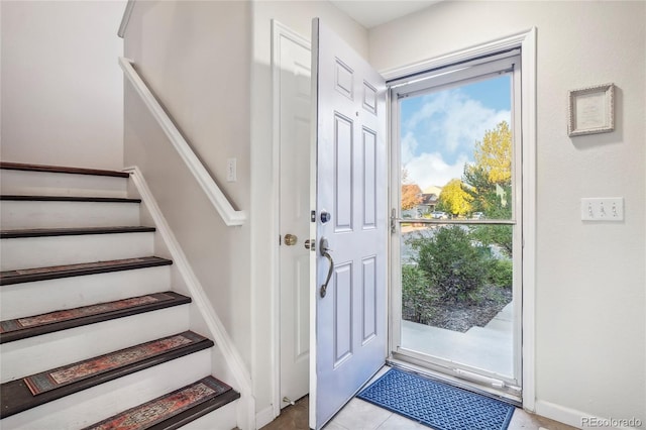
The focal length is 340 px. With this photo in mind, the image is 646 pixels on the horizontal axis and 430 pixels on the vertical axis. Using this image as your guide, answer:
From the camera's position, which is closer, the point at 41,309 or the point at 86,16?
the point at 41,309

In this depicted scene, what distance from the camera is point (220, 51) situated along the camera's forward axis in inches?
69.7

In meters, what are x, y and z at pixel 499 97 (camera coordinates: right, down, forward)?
(1.05, -0.70, 2.00)

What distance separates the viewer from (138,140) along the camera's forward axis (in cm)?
249

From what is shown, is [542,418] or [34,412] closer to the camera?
[34,412]

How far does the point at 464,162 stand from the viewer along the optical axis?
2121 mm

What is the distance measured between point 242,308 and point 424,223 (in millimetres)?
1300

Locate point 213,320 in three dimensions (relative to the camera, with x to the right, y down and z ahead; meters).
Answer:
(-0.58, 0.56, 1.79)

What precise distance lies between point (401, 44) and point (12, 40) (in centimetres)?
309

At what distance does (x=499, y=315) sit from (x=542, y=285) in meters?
0.41

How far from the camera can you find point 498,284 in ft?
6.67

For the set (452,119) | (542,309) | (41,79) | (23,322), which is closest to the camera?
(23,322)

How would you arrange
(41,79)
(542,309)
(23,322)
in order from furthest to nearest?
(41,79) > (542,309) > (23,322)

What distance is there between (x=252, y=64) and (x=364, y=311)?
58.4 inches

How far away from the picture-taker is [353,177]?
73.0 inches

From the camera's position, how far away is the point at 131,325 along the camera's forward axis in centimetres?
166

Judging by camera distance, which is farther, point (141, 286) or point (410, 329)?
point (410, 329)

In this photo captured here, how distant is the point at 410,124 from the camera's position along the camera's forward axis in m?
2.33

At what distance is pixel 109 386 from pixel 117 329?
28 centimetres

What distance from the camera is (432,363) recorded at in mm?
2236

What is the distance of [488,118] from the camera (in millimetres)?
2043

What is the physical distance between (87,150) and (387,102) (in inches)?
108

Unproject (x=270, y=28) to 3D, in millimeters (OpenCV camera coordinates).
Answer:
(-263, -926, 1676)
